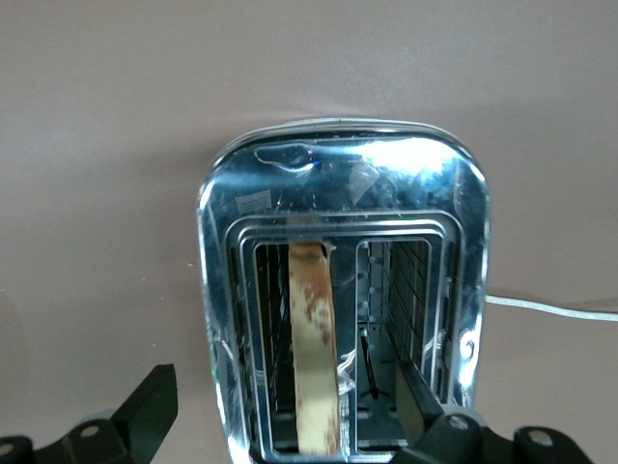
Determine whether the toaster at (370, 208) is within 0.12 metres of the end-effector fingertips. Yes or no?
Yes

